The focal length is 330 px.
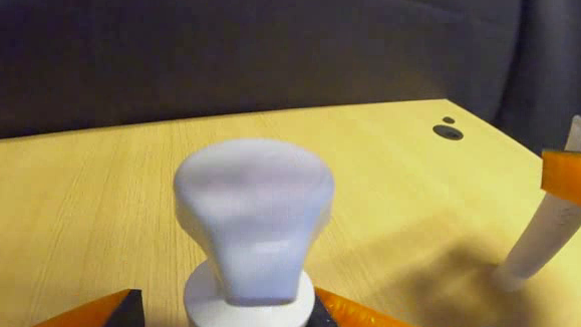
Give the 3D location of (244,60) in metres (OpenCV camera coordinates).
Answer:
(-0.052, -0.141, 0.366)

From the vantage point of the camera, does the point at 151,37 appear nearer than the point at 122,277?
No

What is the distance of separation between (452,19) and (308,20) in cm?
29.6

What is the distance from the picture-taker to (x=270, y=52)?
37.2cm

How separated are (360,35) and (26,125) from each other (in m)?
0.481

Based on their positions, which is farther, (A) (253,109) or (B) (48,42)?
(A) (253,109)

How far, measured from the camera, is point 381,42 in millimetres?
431

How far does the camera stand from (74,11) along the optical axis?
24.2cm

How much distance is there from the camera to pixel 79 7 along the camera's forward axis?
24.2cm

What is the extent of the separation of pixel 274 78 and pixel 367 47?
150 mm

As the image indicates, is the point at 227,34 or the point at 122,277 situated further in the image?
the point at 227,34

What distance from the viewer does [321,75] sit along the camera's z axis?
43.1 centimetres

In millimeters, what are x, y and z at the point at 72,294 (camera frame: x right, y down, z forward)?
(-147, 110, 171)

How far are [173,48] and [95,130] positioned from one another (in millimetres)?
168

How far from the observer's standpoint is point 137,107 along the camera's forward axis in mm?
360

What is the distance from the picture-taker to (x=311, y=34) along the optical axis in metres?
0.375

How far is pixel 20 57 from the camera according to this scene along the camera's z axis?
0.248 metres

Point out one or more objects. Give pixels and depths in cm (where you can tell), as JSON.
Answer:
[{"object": "worktop", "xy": [33, 224], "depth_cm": 21.4}, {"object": "upright pump bottle", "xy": [248, 255]}]
